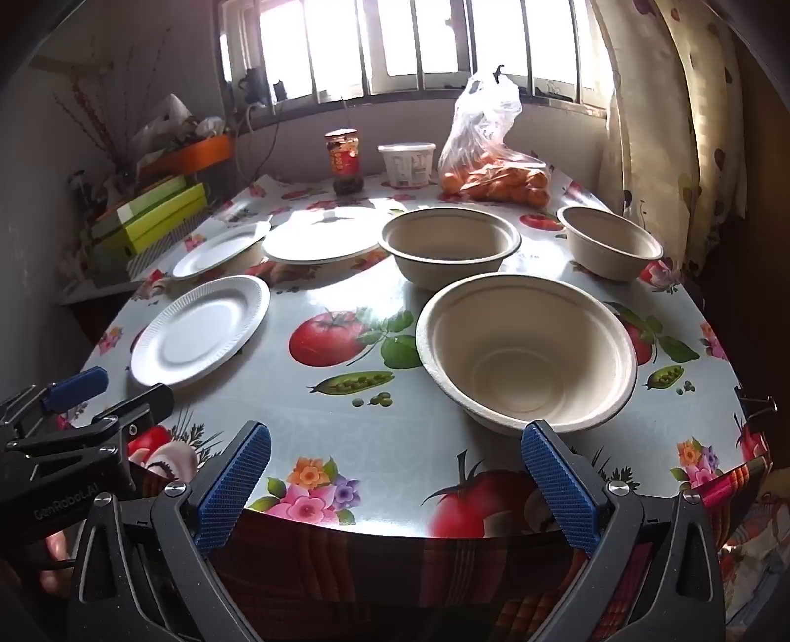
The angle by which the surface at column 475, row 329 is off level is 55°.
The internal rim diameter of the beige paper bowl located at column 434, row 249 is 11.9 centimeters.
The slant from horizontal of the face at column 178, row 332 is 2°.
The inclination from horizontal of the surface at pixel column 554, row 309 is 56°.
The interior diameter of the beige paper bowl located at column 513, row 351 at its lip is 12.2 centimeters.
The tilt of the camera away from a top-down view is 51°.
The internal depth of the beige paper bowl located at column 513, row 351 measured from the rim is 4.6 centimeters.
